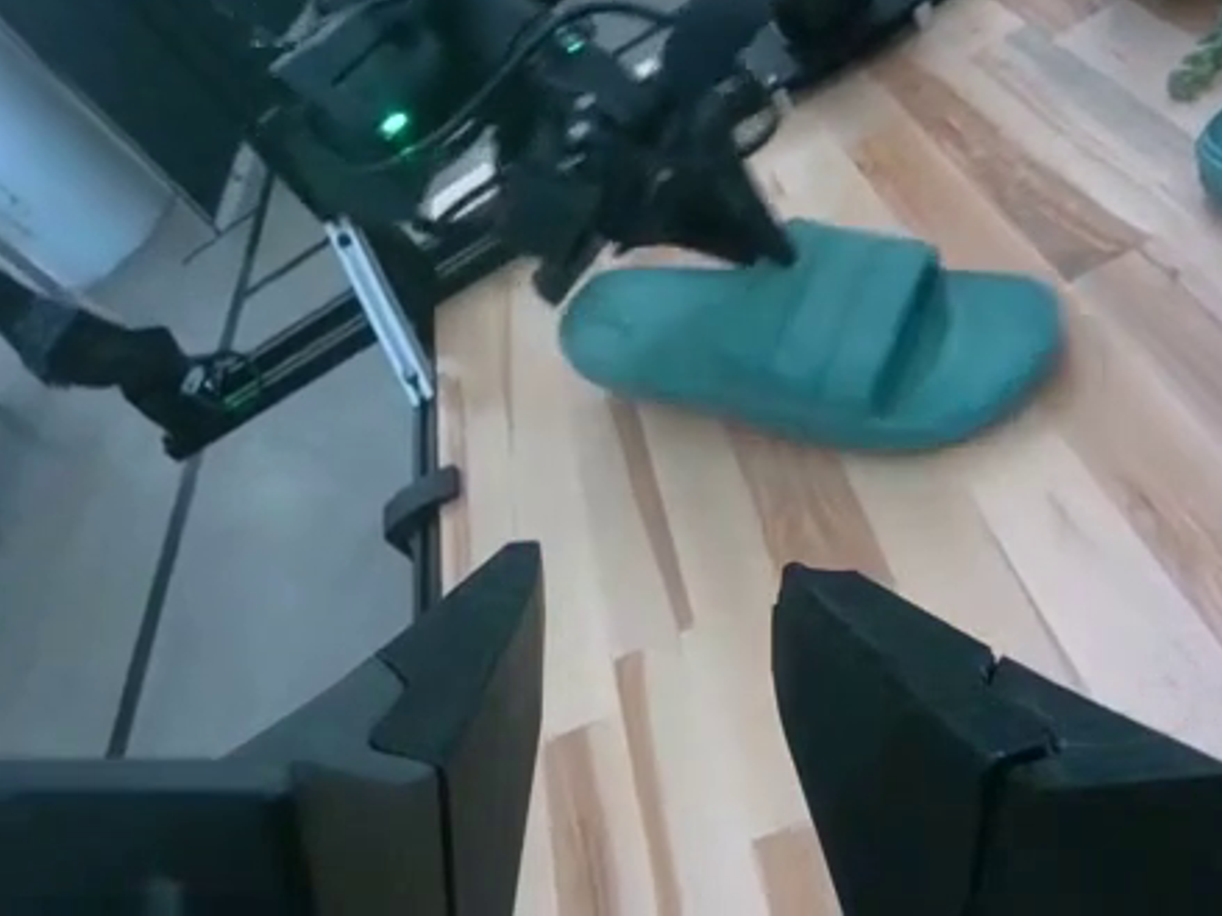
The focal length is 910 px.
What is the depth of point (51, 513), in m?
3.026
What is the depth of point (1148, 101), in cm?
46.6
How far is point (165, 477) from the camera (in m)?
2.752
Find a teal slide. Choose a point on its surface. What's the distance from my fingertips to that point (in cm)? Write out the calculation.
Where the fingertips would meet: at (659, 575), depth ≈ 10.9 cm
Teal slide: at (861, 349), depth ≈ 40.0 cm
Ahead = object depth - fingertip depth = 40.0 - 10.9 = 29.1 cm
Right of the fingertips ≈ 11.8 cm
Down from the fingertips ≈ -5.0 cm
Distance = √(ahead² + right² + down²) = √(29.1² + 11.8² + (-5.0)²) = 31.8 cm
